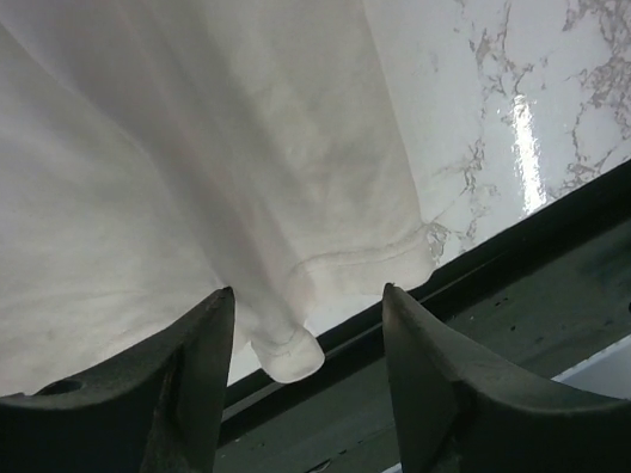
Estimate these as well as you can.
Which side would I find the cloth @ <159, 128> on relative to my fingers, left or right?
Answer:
left
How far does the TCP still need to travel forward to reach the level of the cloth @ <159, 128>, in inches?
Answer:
1.2
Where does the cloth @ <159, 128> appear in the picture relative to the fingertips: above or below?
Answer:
above
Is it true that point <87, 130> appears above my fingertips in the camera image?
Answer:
yes
